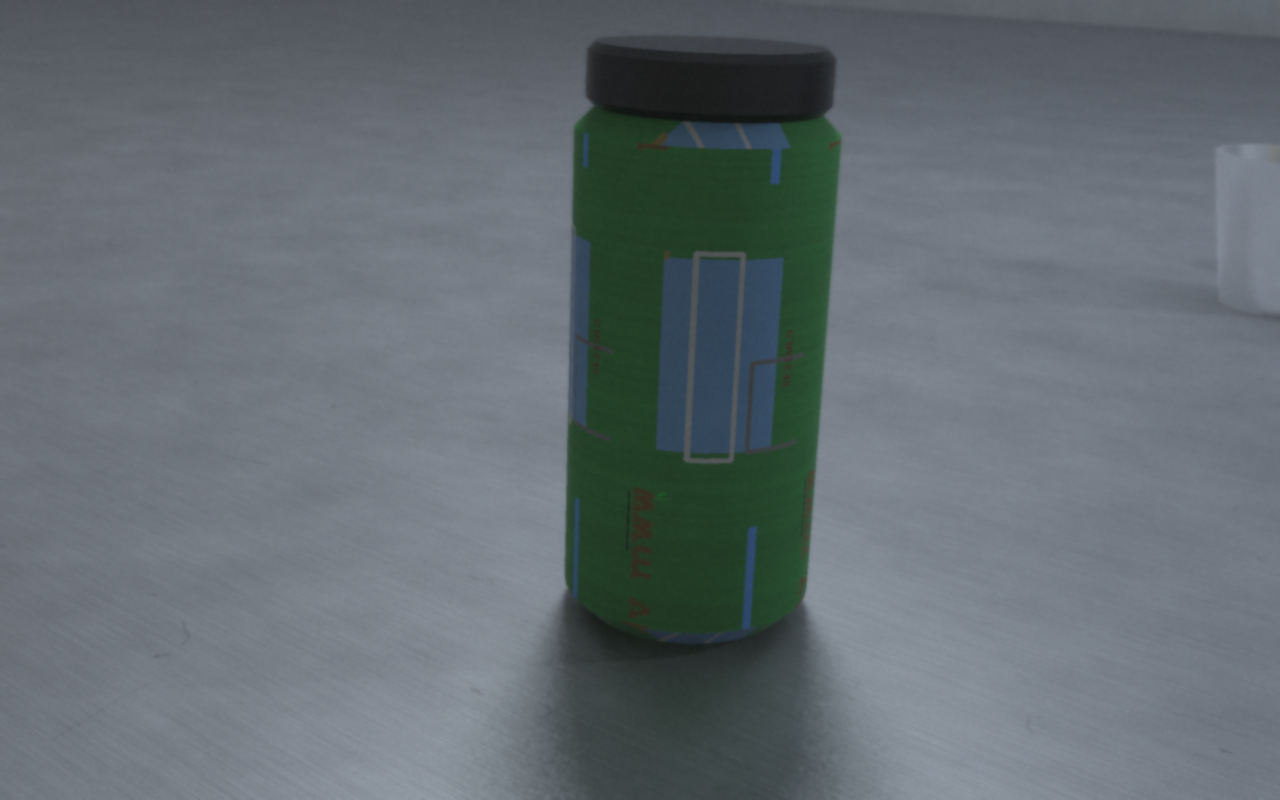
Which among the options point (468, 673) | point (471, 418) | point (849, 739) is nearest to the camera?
point (849, 739)

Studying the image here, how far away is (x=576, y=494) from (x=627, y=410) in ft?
0.107

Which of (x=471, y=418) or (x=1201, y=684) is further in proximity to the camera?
(x=471, y=418)

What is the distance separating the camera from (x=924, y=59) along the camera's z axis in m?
2.222

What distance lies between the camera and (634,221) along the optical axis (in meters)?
0.324

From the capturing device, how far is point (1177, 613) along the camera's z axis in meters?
0.385

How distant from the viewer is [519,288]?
0.707 metres

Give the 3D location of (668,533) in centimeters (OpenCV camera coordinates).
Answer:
(0.7, 3.2, 34.3)

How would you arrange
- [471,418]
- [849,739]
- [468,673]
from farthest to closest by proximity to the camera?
1. [471,418]
2. [468,673]
3. [849,739]

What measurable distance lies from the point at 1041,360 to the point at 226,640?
0.389m

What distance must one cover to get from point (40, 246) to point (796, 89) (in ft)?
1.848

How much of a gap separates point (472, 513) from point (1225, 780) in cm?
22.1

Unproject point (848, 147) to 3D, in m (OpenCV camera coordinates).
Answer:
(0.180, -0.218, 1.237)

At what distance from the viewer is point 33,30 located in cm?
214.2

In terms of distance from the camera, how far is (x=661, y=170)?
1.042ft

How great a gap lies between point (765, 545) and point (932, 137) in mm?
1039

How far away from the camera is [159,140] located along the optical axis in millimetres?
1133

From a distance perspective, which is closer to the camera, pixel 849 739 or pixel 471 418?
pixel 849 739

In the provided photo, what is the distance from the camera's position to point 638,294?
32.8cm

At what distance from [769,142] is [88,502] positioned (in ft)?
0.792

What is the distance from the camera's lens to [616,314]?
1.093ft

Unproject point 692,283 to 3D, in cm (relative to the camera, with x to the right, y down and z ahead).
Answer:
(1.2, -2.6, 32.4)
